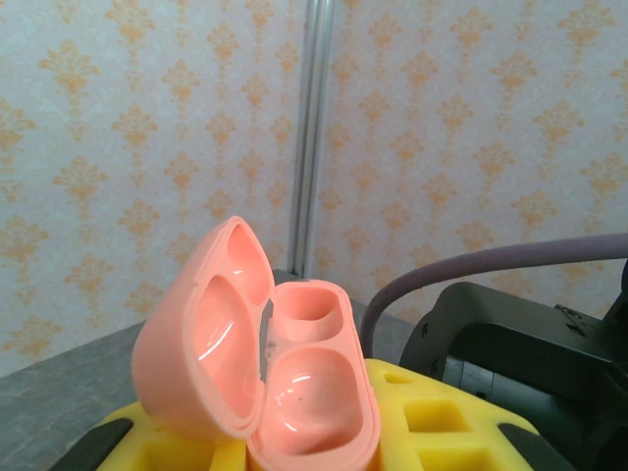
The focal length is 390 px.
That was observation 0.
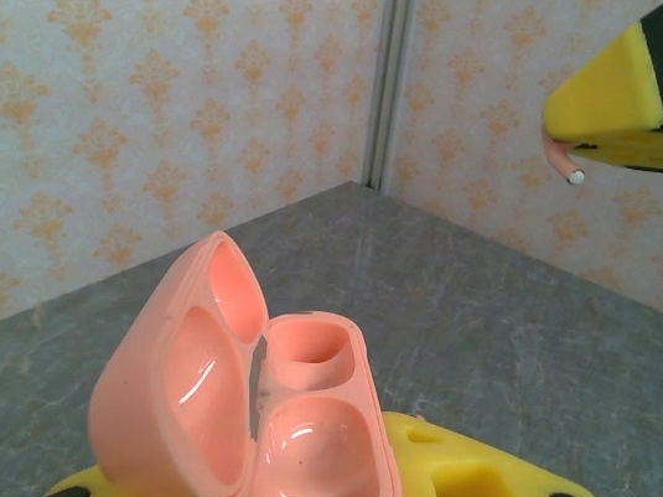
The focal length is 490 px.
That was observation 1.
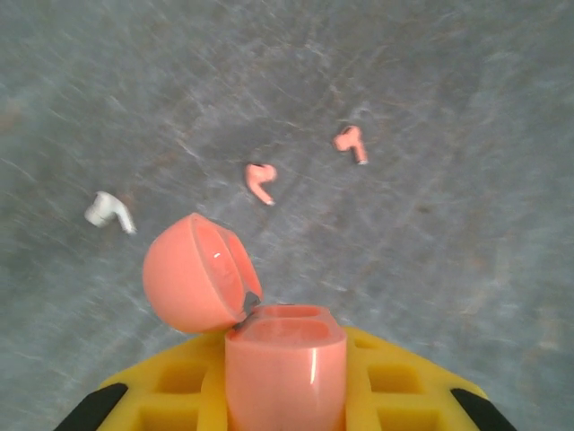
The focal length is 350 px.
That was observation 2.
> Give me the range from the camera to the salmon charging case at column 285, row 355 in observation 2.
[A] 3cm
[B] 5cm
B
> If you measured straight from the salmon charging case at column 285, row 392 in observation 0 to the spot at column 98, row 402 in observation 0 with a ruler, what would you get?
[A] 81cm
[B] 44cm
B
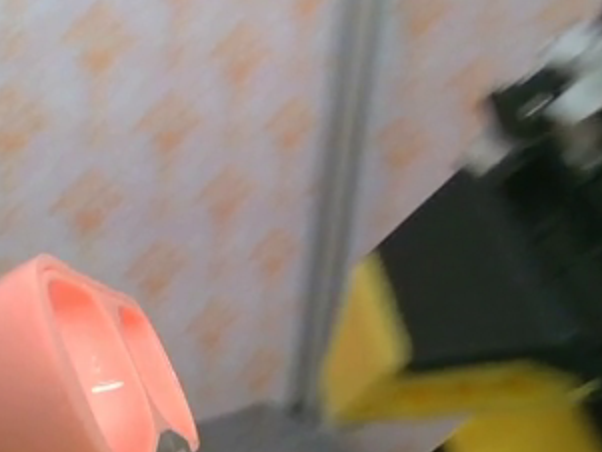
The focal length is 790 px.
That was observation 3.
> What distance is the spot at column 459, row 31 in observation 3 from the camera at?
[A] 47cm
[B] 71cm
B
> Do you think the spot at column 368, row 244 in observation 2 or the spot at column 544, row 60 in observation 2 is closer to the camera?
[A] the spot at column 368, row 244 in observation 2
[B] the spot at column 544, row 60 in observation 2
A
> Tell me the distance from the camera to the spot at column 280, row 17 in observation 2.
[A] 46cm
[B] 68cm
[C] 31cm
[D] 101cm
C
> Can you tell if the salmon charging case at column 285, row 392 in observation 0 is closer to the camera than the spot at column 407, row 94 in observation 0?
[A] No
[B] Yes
B
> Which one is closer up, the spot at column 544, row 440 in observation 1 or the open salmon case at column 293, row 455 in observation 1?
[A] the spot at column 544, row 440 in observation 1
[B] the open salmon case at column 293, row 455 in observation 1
B
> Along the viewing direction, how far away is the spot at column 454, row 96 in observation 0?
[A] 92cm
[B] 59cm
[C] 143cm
B
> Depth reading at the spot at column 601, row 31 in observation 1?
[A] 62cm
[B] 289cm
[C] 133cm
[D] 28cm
A
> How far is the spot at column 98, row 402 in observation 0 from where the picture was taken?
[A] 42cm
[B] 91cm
A
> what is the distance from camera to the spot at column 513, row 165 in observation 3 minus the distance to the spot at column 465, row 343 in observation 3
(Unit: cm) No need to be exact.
3cm
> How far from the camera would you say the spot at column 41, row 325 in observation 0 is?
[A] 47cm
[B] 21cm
A
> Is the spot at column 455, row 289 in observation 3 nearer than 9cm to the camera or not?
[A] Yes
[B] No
B
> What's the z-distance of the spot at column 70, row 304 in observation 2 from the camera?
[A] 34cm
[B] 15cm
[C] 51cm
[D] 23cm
D
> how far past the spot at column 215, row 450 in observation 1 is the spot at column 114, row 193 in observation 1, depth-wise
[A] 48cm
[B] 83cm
A
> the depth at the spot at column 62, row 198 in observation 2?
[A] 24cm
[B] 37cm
A
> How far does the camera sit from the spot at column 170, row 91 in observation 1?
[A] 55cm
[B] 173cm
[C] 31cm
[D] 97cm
A
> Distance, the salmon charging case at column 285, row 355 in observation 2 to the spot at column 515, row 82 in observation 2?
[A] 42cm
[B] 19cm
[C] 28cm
A
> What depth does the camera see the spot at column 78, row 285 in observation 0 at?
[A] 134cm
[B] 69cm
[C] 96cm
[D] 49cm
D
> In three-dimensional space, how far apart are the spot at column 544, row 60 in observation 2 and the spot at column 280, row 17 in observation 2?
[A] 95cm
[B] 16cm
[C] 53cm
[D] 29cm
D
